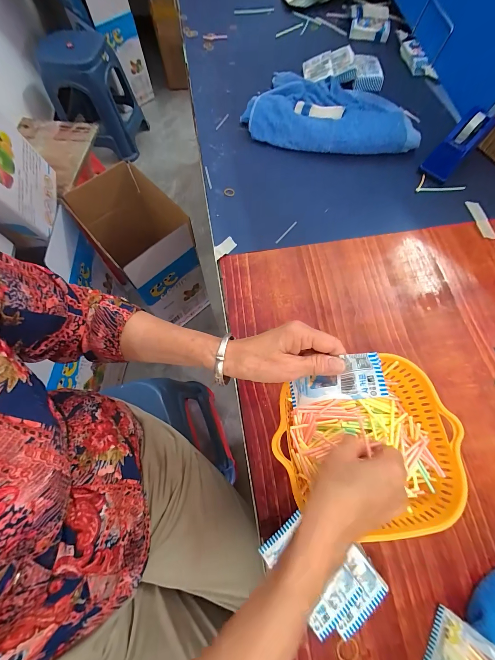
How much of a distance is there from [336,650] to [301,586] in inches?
7.99

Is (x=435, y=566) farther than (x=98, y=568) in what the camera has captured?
Yes

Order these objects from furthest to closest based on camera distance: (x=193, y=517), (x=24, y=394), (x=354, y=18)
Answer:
(x=354, y=18) → (x=193, y=517) → (x=24, y=394)

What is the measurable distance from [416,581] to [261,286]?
1.462 ft

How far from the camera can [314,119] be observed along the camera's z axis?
559mm

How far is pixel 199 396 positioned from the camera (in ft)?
2.60

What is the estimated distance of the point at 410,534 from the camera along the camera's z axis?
0.27 meters

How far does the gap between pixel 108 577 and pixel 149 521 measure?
0.07 metres

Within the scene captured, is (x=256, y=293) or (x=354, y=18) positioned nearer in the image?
(x=256, y=293)

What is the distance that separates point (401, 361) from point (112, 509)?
0.39 m

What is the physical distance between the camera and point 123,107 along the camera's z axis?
155.0 centimetres

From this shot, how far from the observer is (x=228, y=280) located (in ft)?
1.54

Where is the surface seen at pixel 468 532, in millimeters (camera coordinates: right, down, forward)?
(280, 257, 335)

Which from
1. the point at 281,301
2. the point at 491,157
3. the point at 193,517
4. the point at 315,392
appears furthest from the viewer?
the point at 491,157

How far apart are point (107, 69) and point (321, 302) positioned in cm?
172.1

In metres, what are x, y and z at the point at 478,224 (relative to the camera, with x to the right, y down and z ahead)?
(0.436, -0.199, 0.500)

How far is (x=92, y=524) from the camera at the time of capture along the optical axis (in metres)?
0.29

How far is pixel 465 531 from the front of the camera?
335 mm

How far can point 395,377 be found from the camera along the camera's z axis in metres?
0.36

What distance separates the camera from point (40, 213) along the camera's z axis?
65.1cm

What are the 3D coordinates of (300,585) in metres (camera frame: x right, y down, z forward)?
(0.039, 0.189, 0.196)

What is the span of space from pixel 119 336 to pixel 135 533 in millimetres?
253
